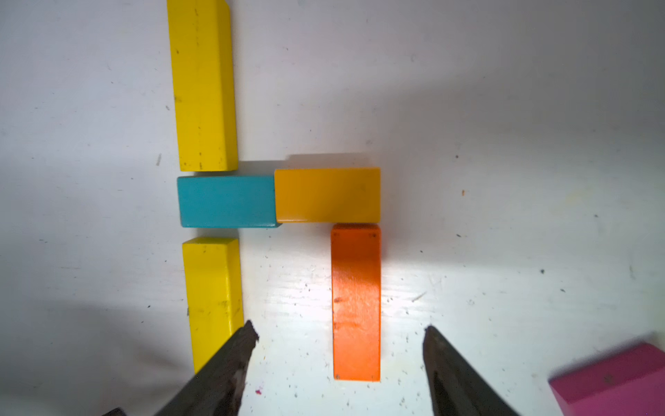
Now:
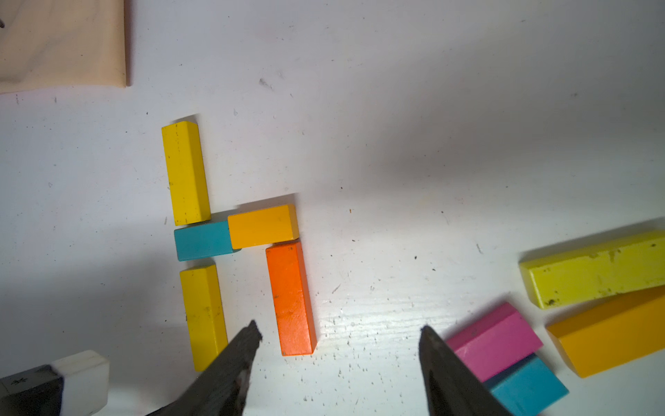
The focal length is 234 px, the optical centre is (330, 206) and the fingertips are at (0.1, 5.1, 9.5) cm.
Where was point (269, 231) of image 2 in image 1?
[342, 203]
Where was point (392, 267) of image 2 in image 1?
[506, 279]
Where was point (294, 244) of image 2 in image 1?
[377, 229]
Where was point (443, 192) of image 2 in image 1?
[605, 188]
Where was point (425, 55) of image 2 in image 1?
out of view
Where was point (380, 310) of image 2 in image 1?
[476, 332]
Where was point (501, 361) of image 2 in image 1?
out of view
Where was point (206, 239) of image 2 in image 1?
[232, 200]
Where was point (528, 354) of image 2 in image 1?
out of view
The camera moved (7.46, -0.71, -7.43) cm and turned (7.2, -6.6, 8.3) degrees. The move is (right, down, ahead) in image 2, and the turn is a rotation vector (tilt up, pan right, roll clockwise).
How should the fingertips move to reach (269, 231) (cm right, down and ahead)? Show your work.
In image 1: (342, 203)
Lens distortion: small
Without the rotation = (342, 203) rotated by (-7.2, 6.6, -8.3) degrees = (371, 229)
Parallax in x = 371 - 269 = 102 px
Pixels from centre = 371 - 330 = 41 px
Depth = (focal length * move right - pixels from centre * move ahead) / parallax = (234 * 7.46 - 41 * (-7.43)) / 102 = (1745.64 - (-304.63)) / 102 = 2050.27 / 102 = 20.1 cm
Right of the camera ~ -5.3 cm
Down from the camera ~ 2.0 cm
Offset = (right, down, depth) - fingertips = (-5.3, 2.0, 20.1) - (0.1, 5.1, 9.5) = (-5.4, -3.1, 10.6) cm
Would closing now pinch that exact spot? no
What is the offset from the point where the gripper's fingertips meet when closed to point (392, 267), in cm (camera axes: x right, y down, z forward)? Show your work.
In image 1: (506, 279)
Lens distortion: small
Without the rotation = (506, 279) rotated by (-7.2, 6.6, -8.3) degrees = (575, 290)
Parallax in x = 575 - 392 = 183 px
Pixels from centre = 575 - 330 = 245 px
Depth = (focal length * move right - pixels from centre * move ahead) / parallax = (234 * 7.46 - 245 * (-7.43)) / 183 = (1745.64 - (-1820.35)) / 183 = 3565.99 / 183 = 19.5 cm
Right of the camera ~ 5.2 cm
Down from the camera ~ 4.7 cm
Offset = (right, down, depth) - fingertips = (5.2, 4.7, 19.5) - (0.1, 5.1, 9.5) = (5.1, -0.4, 10.0) cm
Would closing now pinch that exact spot? no
